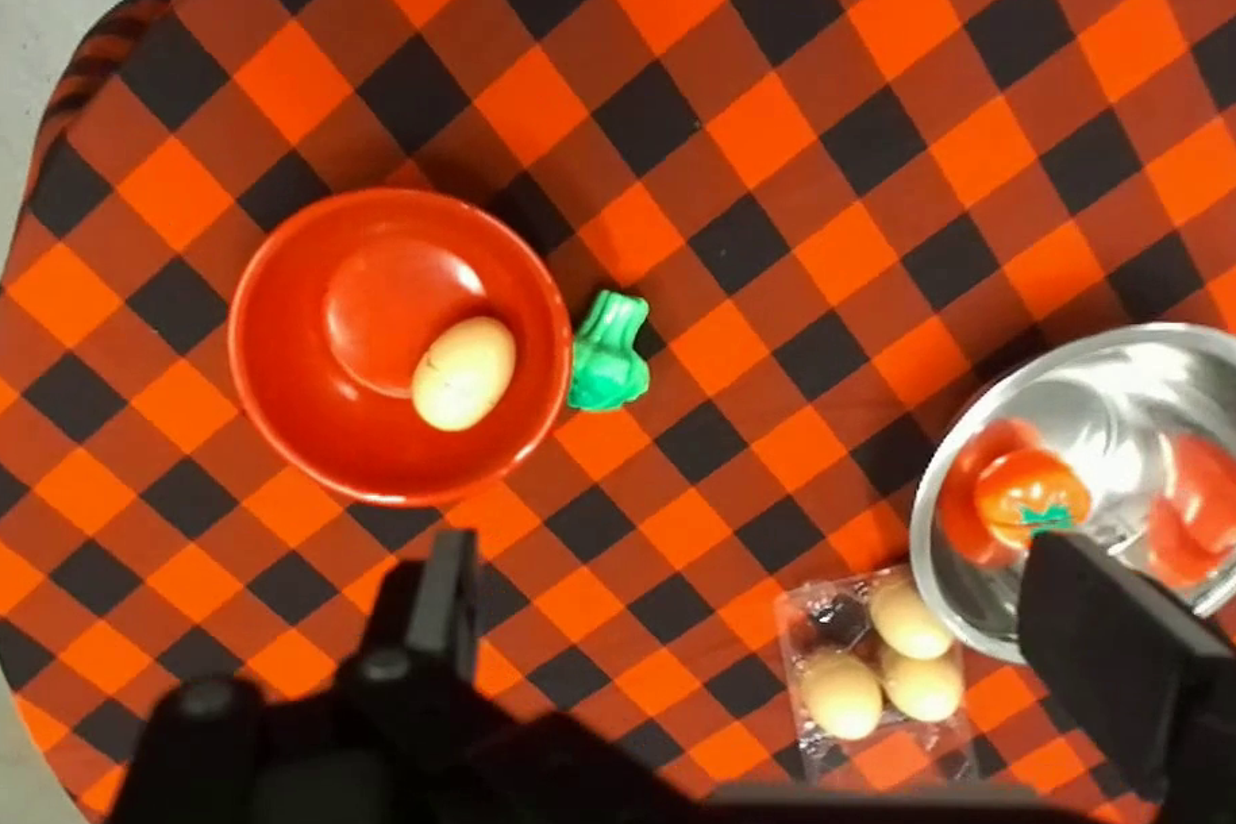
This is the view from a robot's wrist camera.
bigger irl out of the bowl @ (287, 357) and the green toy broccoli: the bowl
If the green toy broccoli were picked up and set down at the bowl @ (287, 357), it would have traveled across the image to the left.
